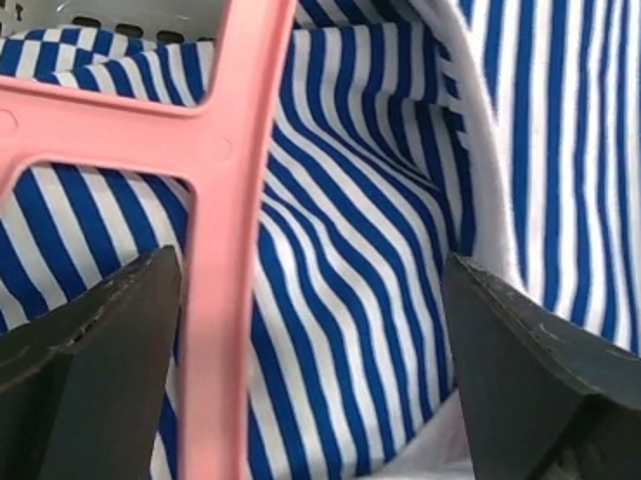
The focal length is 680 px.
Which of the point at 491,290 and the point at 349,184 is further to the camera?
the point at 349,184

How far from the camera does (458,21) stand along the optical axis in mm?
163

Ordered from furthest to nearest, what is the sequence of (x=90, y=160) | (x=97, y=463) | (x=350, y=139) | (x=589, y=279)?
(x=350, y=139), (x=589, y=279), (x=90, y=160), (x=97, y=463)

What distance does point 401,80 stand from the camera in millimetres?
205

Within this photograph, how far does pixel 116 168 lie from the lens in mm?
149

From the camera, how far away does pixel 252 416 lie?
171 millimetres

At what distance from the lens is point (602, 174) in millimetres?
186

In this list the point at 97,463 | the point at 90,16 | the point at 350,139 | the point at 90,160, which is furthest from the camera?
the point at 90,16

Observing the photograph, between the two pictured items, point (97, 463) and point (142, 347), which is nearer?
point (97, 463)

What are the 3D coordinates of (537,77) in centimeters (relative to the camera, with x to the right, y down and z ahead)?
(5.8, -4.3, 17.6)

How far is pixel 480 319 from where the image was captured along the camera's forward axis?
0.407 ft

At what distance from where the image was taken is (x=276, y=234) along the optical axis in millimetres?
175

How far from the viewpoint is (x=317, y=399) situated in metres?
0.17

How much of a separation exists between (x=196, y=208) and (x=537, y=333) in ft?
0.27

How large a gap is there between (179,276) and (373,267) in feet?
0.19

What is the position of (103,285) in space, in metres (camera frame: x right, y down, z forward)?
(-0.039, 0.008, 0.121)

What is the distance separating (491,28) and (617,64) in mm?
44

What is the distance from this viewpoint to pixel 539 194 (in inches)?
6.95

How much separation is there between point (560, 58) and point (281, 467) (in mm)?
129

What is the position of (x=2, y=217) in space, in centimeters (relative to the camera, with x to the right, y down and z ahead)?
(-6.7, -0.5, 14.1)

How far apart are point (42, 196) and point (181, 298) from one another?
0.121 feet

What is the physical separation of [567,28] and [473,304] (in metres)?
0.09
